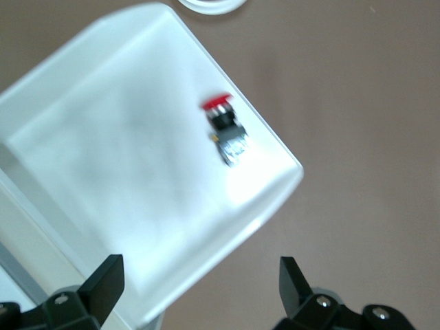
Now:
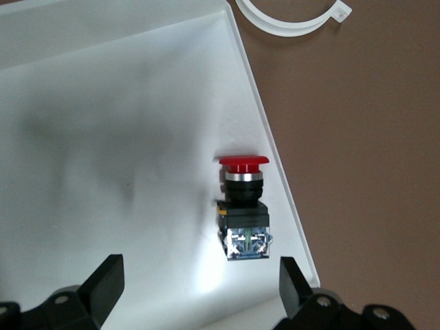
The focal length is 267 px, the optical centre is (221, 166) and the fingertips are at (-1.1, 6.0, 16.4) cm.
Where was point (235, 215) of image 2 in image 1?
[222, 136]
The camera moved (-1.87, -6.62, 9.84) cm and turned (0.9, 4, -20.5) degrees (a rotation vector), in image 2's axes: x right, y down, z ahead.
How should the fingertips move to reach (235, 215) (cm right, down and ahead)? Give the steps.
In image 1: (222, 136)
Lens distortion: small
Without the rotation = (222, 136) rotated by (-0.9, -4, 20.5) degrees = (213, 139)
Shift in y = 139 - 215 = -76 px
Pixels from centre = 139 - 166 = -27 px
Depth = (focal length * move down - pixels from centre * move ahead) / shift = (267 * (-6.62) - (-27) * 9.84) / (-76) = (-1767.54 - (-265.68)) / (-76) = -1501.86 / (-76) = 19.8 cm
Right of the camera = (x - centre x) * depth / focal length = (235 - 221) * 19.8 / 267 = 1.0 cm
Down from the camera = (y - centre y) * depth / focal length = (215 - 166) * 19.8 / 267 = 3.6 cm
Offset = (right, down, depth) - fingertips = (1.0, 3.6, 19.8) - (-1.1, 6.0, 16.4) = (2.1, -2.4, 3.4) cm
Would the fingertips close on that exact spot? no
